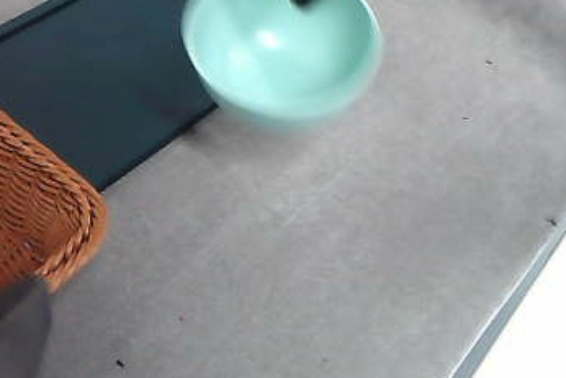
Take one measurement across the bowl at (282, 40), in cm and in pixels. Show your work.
Real span ≈ 13.6 cm
Opposite edges: (182, 15), (375, 71)
Span in the image = √((375 − 182)² + (71 − 15)²) = 201 px
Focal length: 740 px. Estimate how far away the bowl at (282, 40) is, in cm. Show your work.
Depth = focal length × real span ÷ span in the image = 740 × 13.6 ÷ 201 = 50.1 cm
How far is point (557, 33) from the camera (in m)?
0.696
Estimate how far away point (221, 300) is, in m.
0.471
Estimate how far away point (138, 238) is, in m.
0.488
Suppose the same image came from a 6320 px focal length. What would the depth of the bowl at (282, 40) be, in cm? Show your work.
Depth = focal length × real span ÷ span in the image = 6320 × 13.6 ÷ 201 = 427.6 cm
